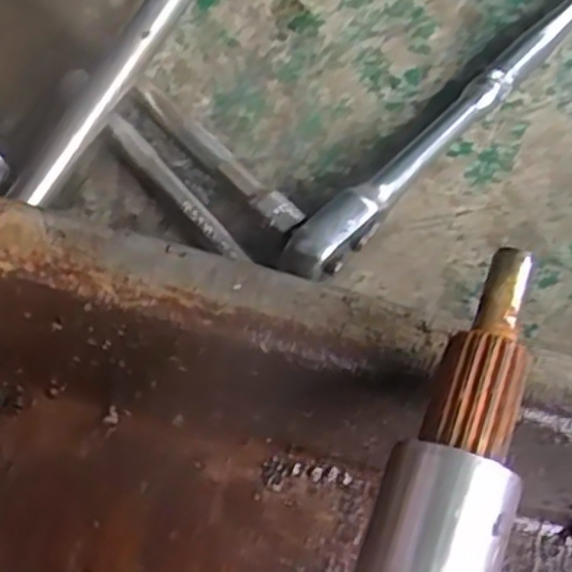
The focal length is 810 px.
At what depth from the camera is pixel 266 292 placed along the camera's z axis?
0.684 feet

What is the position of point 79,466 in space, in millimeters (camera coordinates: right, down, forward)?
(-74, 65, 283)

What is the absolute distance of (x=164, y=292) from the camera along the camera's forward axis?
0.20m

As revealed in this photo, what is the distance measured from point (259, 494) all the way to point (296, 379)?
0.282 feet

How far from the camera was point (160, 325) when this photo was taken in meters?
0.21

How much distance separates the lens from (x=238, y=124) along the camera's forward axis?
355 millimetres

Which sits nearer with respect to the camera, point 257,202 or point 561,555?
point 561,555

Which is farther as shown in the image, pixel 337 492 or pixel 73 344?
pixel 337 492

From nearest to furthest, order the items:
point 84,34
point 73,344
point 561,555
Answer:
point 73,344
point 561,555
point 84,34

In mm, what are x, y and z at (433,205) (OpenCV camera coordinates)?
(60, -33, 337)

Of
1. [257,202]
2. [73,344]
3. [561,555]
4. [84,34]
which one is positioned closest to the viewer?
[73,344]

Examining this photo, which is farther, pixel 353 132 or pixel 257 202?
pixel 353 132

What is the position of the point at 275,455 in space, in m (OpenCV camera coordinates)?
(-0.004, 0.060, 0.286)

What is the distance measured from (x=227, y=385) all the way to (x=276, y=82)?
0.582ft

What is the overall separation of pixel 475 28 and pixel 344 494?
0.22 meters

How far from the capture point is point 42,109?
0.34m

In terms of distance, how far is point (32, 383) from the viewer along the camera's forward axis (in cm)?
28.6

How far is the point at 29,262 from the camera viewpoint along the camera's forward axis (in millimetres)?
207

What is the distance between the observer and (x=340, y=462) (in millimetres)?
284

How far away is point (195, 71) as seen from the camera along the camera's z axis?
360 mm

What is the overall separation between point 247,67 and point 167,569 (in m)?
0.22

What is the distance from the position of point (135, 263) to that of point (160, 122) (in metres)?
0.14
